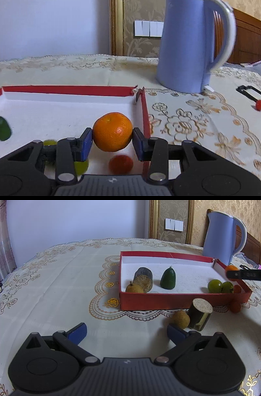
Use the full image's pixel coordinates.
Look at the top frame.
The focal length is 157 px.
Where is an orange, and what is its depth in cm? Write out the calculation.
Position in the image: (112, 131)
Edges: (112, 112), (112, 152)
Span in the image = 152 - 112 = 40 px
Actual span ~ 3.4 cm
Depth = focal length * actual span / span in the image = 157 * 3.4 / 40 = 13.3 cm
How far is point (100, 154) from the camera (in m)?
0.19
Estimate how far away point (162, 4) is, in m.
0.73
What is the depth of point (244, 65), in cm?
77.2
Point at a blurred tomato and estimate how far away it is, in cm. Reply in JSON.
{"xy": [120, 164], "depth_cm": 15.2}
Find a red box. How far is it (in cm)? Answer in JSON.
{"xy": [64, 90], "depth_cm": 29.0}
